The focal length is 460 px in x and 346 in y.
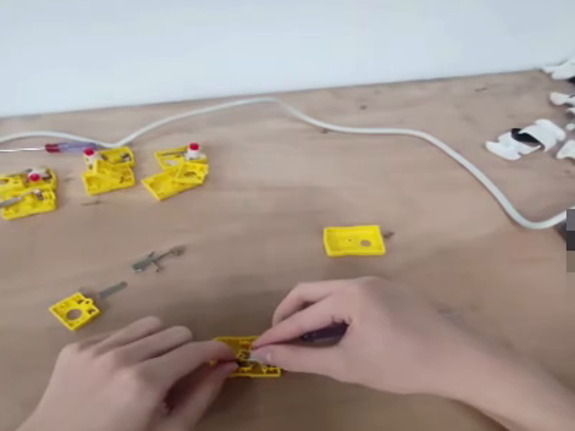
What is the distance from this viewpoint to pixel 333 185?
0.453 meters

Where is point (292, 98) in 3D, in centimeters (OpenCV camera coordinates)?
(0.5, -18.8, 56.9)

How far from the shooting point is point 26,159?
48.4 cm

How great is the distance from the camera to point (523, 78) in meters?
0.595

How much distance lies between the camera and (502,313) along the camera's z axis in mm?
355

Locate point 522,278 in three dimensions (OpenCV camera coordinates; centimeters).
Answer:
(19.0, 6.8, 37.7)

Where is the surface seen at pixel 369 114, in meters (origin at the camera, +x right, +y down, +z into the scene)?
(0.094, -0.153, 0.540)

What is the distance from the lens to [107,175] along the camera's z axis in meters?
0.445

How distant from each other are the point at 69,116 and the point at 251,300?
15.18 inches

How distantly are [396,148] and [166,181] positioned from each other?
0.242 m

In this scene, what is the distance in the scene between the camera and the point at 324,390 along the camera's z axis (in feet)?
0.996

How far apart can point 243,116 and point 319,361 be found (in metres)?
0.385

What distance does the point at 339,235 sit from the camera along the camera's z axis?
0.395 meters

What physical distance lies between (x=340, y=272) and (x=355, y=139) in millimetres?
213

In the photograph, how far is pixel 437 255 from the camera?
388 mm

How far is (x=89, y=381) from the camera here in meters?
0.243
